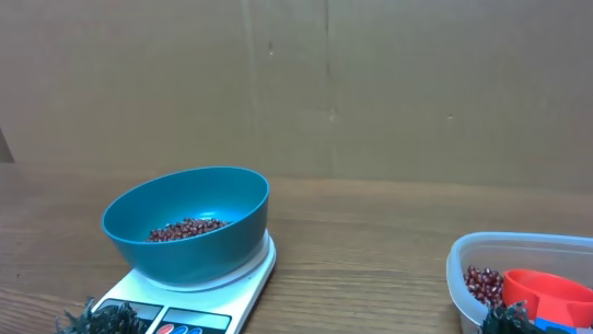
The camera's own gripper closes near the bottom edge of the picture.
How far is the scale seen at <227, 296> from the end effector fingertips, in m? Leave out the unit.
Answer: 0.272
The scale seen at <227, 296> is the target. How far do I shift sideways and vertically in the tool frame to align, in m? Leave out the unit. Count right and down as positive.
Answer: -0.084, 0.162
